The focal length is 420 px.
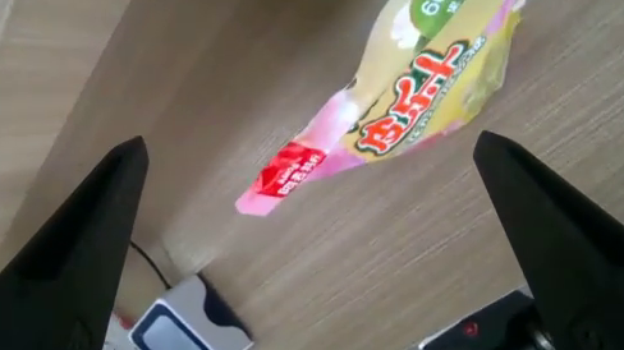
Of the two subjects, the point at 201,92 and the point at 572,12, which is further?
the point at 201,92

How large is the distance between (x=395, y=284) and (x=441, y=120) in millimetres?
191

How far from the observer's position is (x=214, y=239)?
47.8 centimetres

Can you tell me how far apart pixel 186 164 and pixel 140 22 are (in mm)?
177

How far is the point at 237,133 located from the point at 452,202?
8.80 inches

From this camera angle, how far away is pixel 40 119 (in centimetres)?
50.3

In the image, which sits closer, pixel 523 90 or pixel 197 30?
pixel 523 90

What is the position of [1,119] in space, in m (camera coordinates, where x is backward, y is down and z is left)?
(-0.460, -0.067, 0.370)

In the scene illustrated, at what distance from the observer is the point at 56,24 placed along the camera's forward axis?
0.410 metres

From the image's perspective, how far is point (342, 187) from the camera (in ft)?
1.322

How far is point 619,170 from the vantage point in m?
0.316

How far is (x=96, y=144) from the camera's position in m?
0.537

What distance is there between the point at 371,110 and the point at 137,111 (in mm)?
375

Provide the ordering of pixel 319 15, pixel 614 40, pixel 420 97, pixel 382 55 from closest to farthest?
1. pixel 382 55
2. pixel 420 97
3. pixel 614 40
4. pixel 319 15

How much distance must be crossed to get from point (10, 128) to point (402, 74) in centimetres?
50.2

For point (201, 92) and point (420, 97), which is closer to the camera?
point (420, 97)

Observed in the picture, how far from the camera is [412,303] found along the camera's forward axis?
1.294 feet

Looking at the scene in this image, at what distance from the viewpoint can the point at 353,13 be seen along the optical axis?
0.369 metres

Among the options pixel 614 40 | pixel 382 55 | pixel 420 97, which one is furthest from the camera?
pixel 614 40

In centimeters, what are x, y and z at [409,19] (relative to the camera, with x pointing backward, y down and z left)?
(-17.7, -6.5, -4.1)

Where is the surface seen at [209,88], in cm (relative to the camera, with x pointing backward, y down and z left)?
(-44.6, -9.5, 11.3)

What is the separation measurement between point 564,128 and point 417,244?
147mm

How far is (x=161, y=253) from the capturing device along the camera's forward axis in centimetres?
51.7
